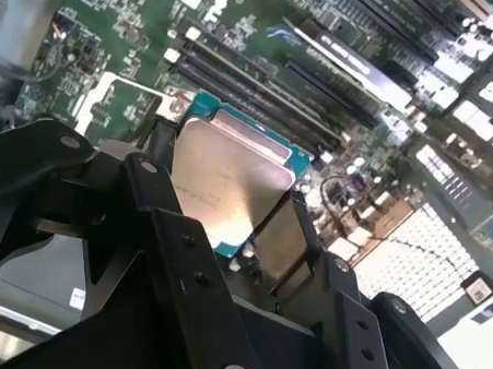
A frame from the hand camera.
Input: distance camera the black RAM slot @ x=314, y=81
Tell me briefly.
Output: Approximately 319 mm.
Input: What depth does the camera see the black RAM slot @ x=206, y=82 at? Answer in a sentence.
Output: I'd estimate 326 mm.
